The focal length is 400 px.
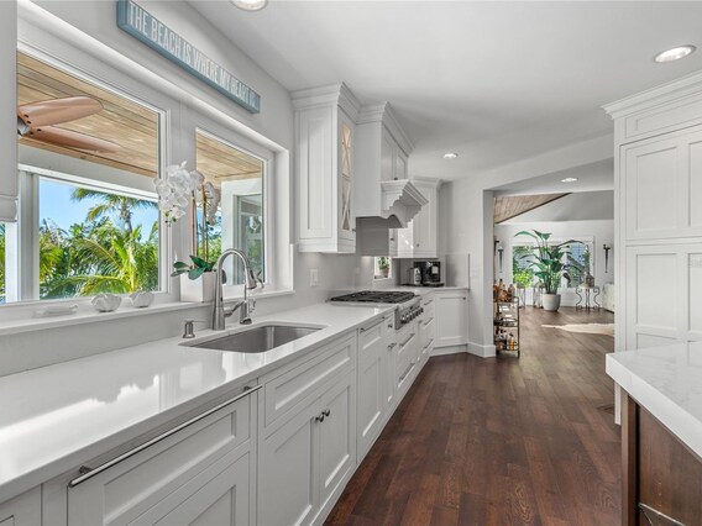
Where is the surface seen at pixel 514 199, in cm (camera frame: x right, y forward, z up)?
(372, 923, 145)

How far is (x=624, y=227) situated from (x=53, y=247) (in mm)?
3528

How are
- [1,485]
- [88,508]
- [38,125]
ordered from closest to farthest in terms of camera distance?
[1,485] < [88,508] < [38,125]

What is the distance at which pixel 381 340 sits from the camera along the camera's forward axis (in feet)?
8.75

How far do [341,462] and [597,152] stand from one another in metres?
3.87

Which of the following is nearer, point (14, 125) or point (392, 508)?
point (14, 125)

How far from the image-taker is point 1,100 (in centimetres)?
74

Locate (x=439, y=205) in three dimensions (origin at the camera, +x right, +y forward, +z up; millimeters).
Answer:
(1274, 5823, 833)

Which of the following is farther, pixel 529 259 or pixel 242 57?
pixel 529 259

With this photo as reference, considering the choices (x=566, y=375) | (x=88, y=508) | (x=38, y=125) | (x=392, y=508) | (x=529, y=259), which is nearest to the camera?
(x=88, y=508)

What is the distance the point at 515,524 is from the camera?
188 centimetres

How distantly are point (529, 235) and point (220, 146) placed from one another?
35.0 feet

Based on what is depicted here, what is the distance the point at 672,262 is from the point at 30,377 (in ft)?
11.6

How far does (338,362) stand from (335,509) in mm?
736

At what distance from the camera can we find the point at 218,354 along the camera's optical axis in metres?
1.39

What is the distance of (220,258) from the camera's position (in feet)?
6.14

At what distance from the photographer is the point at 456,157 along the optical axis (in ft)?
15.1

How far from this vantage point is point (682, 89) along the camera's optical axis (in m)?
2.75

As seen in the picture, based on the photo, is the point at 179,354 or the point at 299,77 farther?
the point at 299,77

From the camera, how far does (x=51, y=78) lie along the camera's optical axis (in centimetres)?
139

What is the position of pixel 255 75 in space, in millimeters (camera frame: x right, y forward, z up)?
(-589, 2417, 1147)

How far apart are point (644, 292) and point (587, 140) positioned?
1.85 meters

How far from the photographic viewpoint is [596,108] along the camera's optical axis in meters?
3.27
